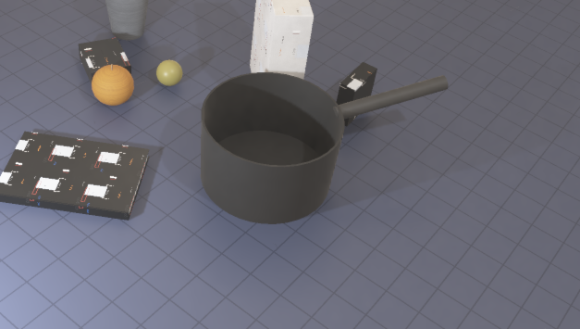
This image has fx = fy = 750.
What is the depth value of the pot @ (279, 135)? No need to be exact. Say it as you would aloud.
One hundred seventeen centimetres

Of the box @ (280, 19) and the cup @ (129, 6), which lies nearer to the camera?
The box

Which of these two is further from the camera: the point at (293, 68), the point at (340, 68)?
The point at (340, 68)

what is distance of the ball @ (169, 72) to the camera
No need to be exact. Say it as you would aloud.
One hundred twenty-one centimetres

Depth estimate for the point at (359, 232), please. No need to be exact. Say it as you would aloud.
One hundred five centimetres

